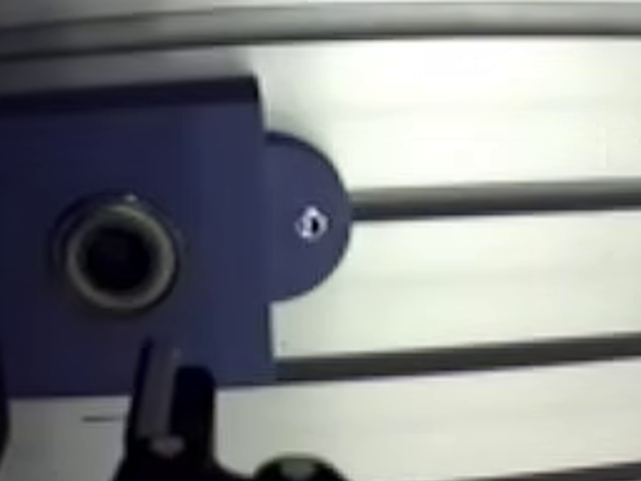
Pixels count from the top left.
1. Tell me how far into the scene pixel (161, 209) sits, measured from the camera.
22.6 centimetres.
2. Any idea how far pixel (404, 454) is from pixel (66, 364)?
11.1 centimetres.
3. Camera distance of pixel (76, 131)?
21.7 centimetres.
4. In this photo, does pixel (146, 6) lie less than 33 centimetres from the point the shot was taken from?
Yes.
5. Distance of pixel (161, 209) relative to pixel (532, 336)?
12.0 centimetres.
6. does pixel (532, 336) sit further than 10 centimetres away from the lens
Yes.
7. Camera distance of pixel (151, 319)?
23.7 centimetres.
